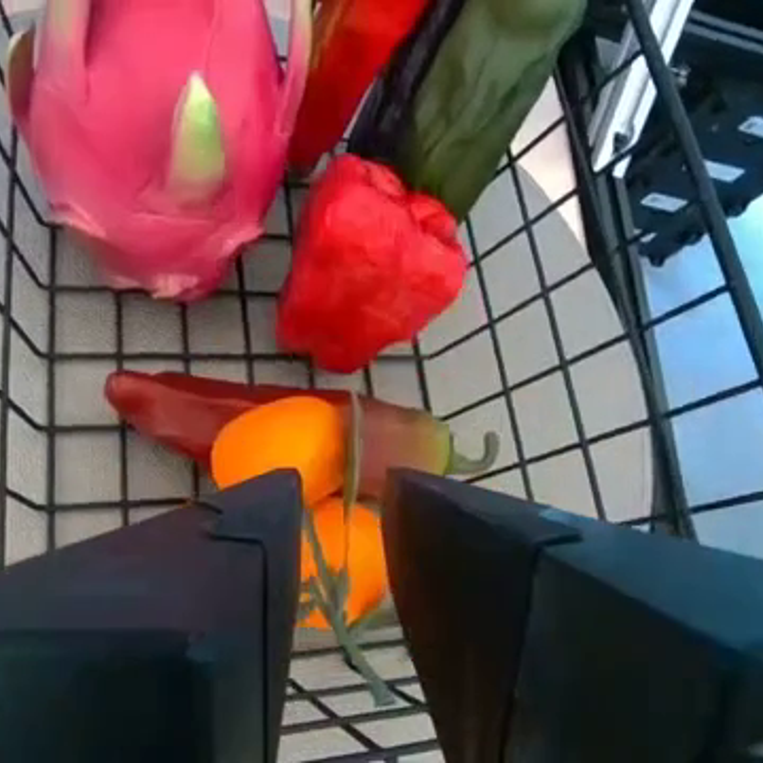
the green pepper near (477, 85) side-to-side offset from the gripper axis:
Right 59mm
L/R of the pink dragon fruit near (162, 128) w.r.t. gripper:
Left
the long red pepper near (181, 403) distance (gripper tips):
131mm
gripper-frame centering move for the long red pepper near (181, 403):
Left 45mm, down 29mm
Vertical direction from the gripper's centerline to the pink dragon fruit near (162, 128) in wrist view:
Up
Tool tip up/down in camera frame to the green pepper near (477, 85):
Up
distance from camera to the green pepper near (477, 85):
242mm
